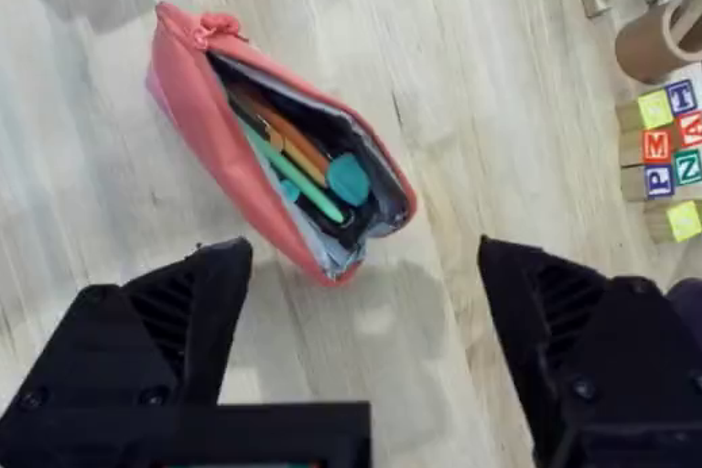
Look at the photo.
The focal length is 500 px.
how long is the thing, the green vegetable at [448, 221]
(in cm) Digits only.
can't see any green vegetable
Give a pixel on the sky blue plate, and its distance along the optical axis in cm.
not in this picture
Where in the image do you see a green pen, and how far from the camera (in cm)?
[307, 184], 37.3 centimeters
